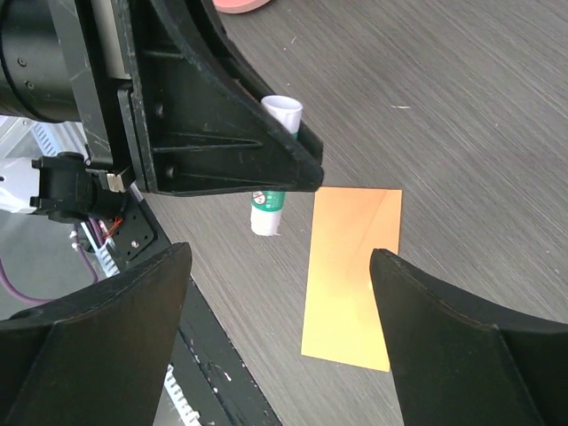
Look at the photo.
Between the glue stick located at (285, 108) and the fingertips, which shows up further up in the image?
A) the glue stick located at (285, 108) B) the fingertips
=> A
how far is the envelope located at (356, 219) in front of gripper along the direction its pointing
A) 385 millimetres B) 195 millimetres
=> B
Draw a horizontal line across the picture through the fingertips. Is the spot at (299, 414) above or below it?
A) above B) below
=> B
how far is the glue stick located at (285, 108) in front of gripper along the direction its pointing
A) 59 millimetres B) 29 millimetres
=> A
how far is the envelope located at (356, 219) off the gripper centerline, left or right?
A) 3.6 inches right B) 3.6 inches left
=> A
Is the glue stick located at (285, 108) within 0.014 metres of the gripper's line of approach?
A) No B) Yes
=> A
